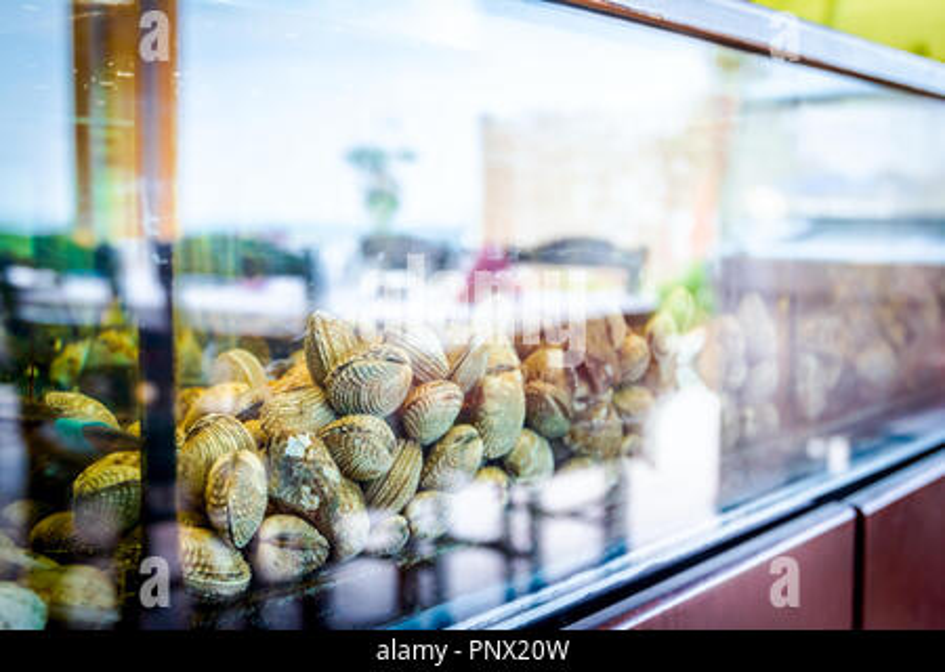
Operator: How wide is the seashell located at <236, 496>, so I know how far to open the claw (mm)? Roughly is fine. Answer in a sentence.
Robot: It measures about 34 millimetres.
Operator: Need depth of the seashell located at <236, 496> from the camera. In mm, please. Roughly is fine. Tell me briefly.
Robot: Estimated at 670 millimetres.
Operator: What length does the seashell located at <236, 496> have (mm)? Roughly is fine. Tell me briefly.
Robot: Around 52 millimetres, longest side.
